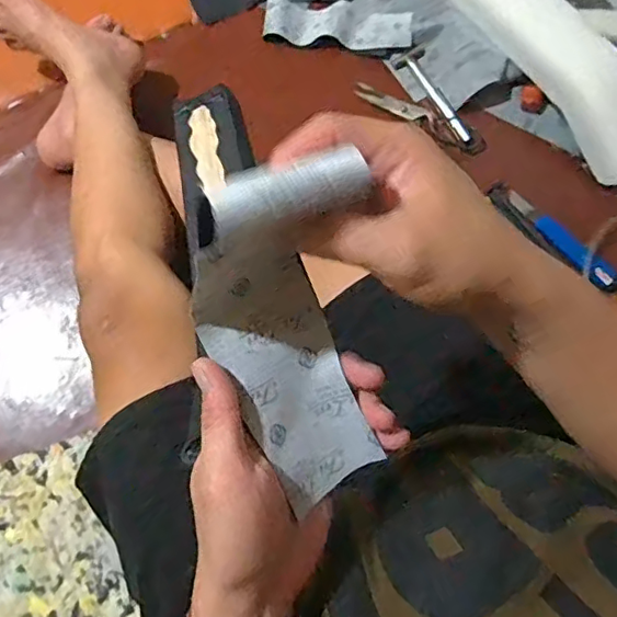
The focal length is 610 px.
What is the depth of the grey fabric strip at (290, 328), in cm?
32.7
